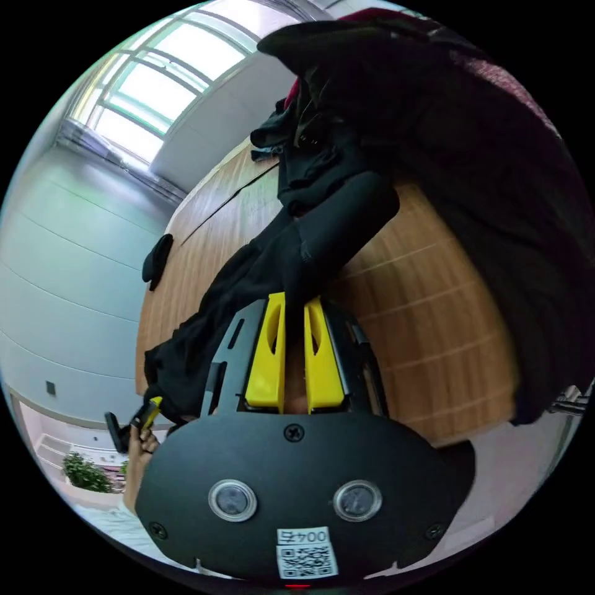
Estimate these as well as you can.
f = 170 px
More than 10 cm between the camera and the point at [311, 428]?
=> no
More than 90 cm between the camera and the point at [214, 231]?
=> no
More than 40 cm between the camera and the point at [416, 246]?
=> no
More than 36 cm between the camera and the point at [429, 258]?
=> no
More than 20 cm between the camera and the point at [368, 272]?
=> yes
